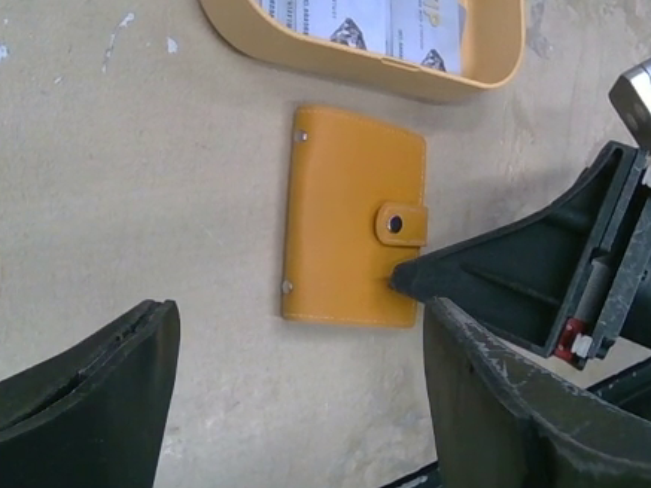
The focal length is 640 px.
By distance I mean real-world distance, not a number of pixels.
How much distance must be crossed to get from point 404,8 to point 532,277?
6.52 inches

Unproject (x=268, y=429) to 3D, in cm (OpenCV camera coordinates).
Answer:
(-2.6, 8.6, 30.6)

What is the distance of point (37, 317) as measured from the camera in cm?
24.9

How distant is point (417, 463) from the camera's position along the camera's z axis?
1.173 ft

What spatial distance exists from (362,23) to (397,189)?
0.283 feet

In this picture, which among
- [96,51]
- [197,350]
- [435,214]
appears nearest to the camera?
[96,51]

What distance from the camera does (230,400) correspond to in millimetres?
295

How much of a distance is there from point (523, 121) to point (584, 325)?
7.42 inches

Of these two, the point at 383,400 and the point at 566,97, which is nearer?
the point at 383,400

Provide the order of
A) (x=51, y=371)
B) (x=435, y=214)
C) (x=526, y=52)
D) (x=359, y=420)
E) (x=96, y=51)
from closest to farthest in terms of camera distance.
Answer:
1. (x=51, y=371)
2. (x=96, y=51)
3. (x=359, y=420)
4. (x=435, y=214)
5. (x=526, y=52)

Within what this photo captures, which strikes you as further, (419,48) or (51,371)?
(419,48)

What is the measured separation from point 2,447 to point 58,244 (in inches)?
7.79

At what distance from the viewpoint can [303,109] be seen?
12.21 inches

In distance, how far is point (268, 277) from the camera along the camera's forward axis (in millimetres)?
308

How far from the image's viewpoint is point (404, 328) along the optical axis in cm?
33.3

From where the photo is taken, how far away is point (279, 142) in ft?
1.03

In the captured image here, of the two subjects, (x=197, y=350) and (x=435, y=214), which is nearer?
(x=197, y=350)

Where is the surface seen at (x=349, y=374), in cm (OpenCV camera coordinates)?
(1.2, 6.7, 33.4)

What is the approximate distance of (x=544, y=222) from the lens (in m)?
0.29

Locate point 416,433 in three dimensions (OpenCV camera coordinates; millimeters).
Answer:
(50, 104, 359)

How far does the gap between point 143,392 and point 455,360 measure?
0.188ft

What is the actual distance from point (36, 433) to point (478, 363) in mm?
63

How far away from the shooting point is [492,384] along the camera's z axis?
0.306 feet
